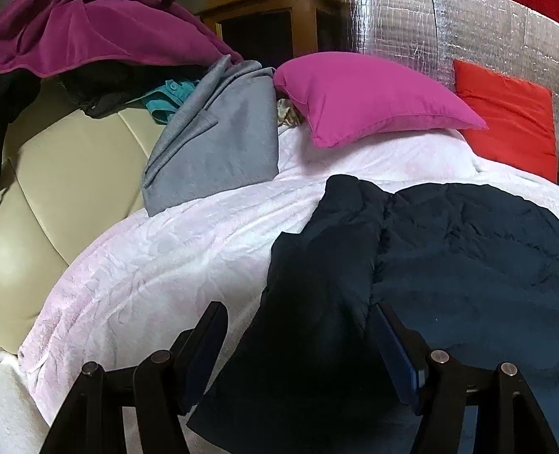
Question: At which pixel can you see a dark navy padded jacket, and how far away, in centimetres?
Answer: (x=465, y=286), 14.4 cm

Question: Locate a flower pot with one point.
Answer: not in this picture

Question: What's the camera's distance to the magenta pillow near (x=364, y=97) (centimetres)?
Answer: ~35.8 cm

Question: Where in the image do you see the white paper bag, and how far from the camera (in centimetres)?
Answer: not in this picture

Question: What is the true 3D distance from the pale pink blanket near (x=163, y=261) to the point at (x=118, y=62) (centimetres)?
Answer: ~37.1 cm

